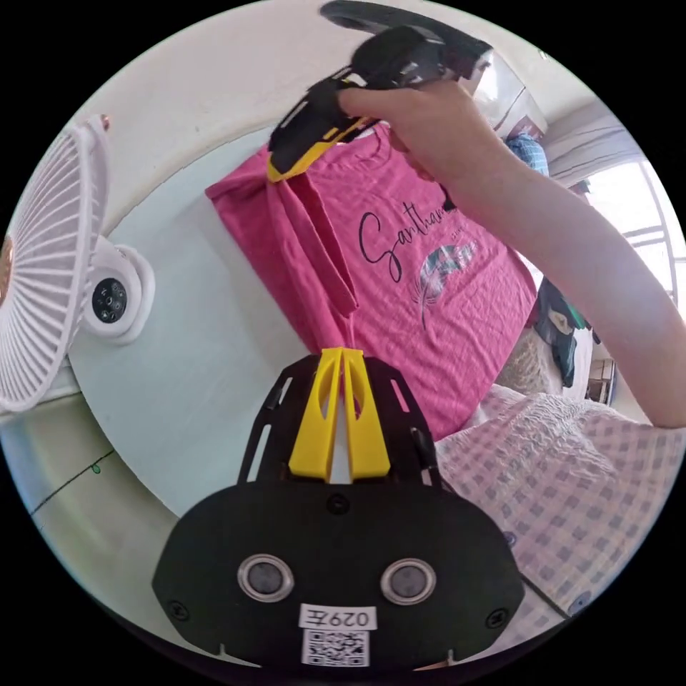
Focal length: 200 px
the spot at pixel (x=409, y=358) depth value ... 10.8 inches
depth difference (the spot at pixel (x=517, y=380) farther than the spot at pixel (x=454, y=347)) ... 23.9 inches
the spot at pixel (x=333, y=356) range from camera ... 4.5 inches
